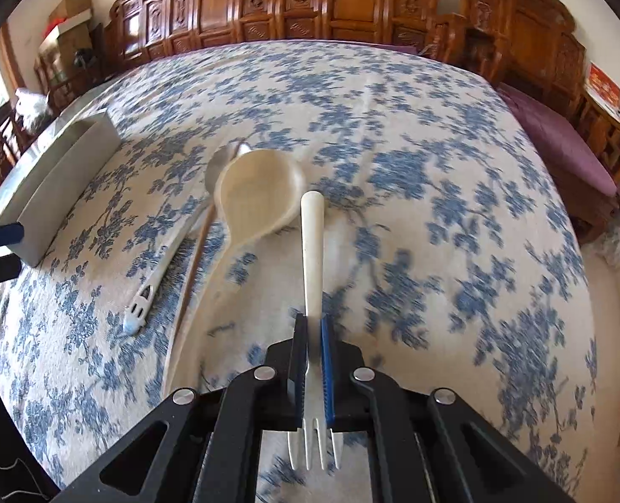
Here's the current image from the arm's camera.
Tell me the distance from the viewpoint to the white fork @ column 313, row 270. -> 13.2 centimeters
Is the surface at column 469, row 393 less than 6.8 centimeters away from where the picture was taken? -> No
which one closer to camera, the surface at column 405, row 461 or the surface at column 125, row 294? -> The surface at column 405, row 461
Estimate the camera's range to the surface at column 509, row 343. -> 11.8 centimeters
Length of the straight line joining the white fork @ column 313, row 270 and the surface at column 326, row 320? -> 2.9 centimeters
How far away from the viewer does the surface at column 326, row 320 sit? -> 11.4 centimeters
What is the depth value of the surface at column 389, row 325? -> 13.1 centimeters
